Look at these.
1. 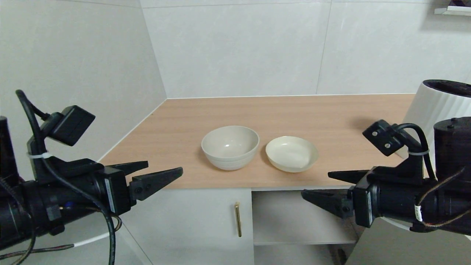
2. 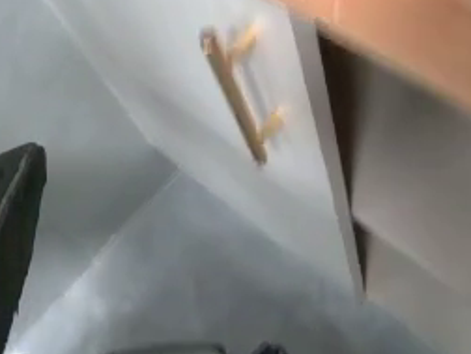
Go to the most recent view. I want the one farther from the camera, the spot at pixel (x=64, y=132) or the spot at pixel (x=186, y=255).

the spot at pixel (x=186, y=255)

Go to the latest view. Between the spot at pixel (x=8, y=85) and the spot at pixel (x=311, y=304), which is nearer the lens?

the spot at pixel (x=8, y=85)

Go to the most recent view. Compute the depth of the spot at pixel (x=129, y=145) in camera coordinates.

93.3cm

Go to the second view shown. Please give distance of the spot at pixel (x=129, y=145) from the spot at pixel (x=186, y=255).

22.8cm

